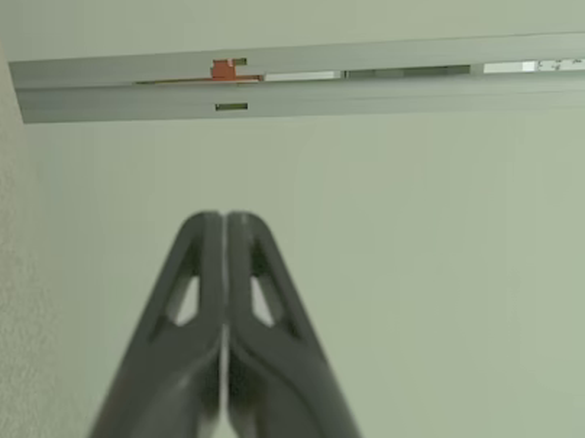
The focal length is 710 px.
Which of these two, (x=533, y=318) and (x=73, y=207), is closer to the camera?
(x=73, y=207)

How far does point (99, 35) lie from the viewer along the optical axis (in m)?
0.700

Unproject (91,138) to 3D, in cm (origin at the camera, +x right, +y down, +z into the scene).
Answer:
(-22.1, -9.2, 76.7)

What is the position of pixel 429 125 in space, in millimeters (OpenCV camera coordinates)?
(151, -105, 790)

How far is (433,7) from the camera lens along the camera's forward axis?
707 mm

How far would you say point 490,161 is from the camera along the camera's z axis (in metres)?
0.820

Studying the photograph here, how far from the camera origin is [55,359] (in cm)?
44.9

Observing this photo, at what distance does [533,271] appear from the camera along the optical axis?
0.914 meters

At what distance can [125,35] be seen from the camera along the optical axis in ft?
2.303

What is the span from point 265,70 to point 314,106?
69 mm

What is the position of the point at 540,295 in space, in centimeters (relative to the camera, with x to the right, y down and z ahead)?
(31.7, 9.6, 93.9)

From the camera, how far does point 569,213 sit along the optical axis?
0.868 metres

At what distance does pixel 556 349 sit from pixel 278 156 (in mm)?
484

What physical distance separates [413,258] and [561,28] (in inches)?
12.32

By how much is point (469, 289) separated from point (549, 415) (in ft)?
0.927

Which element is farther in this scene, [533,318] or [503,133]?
[533,318]

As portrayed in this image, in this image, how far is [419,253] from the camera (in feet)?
2.913

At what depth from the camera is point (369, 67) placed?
0.746 metres

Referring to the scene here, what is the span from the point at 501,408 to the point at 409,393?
0.139 metres

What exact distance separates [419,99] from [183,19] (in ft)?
0.873
